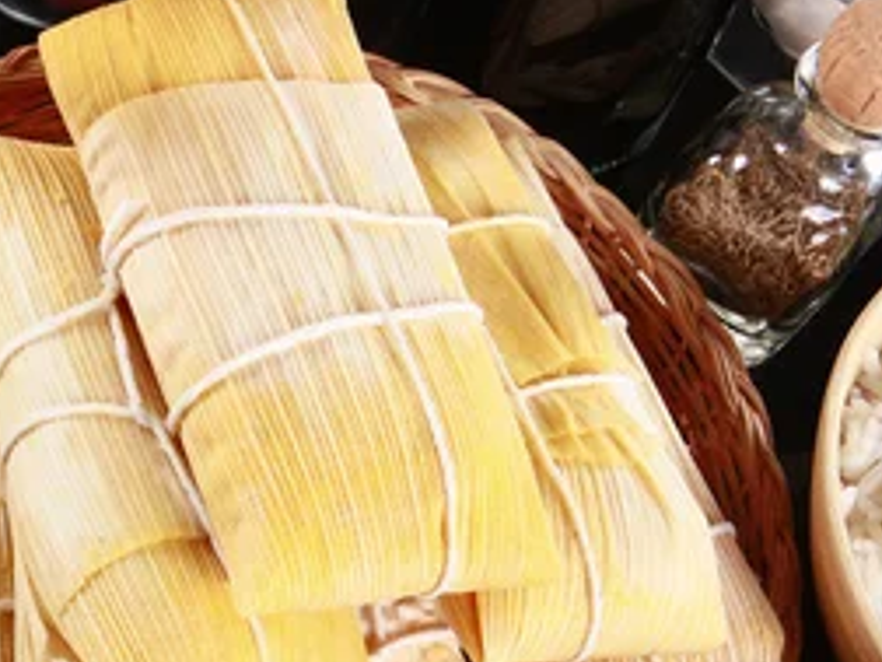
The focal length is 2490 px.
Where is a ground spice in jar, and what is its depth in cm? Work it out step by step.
Pixel: (764, 222)
Edge pixels: (663, 208), (855, 239)
Size in pixels = √((855 - 663)² + (239 - 208)²) = 194 px
Actual size ≈ 5.2 cm
Distance from the camera = focal length × actual size / size in pixels = 2490 × 5.2 / 194 = 66.7 cm
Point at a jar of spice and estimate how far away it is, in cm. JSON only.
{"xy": [806, 169], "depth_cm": 65.4}
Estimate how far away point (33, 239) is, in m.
0.607
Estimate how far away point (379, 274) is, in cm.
58.7
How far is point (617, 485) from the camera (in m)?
0.609
